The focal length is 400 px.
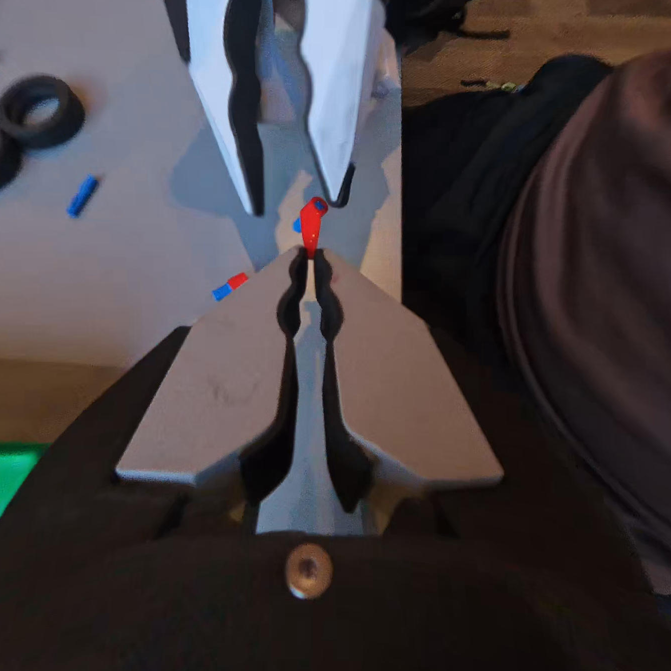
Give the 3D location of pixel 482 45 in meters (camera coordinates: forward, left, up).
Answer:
(1.028, -0.398, 0.794)

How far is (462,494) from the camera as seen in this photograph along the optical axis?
0.220 ft

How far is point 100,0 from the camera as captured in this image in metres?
0.231

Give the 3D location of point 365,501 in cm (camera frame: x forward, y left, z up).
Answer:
(7.9, -0.5, -3.0)

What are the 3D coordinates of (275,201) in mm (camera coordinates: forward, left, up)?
(207, 32, 73)

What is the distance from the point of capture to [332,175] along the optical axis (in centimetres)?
13.2

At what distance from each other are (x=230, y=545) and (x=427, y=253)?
30.7 cm

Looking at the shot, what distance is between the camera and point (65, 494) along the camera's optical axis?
0.206 ft

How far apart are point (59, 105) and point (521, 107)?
0.312 metres

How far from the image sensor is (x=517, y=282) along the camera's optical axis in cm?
26.8

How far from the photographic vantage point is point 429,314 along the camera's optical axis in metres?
0.330

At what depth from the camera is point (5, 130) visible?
196 millimetres

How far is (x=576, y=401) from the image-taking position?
0.786 ft

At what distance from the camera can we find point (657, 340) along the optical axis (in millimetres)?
194
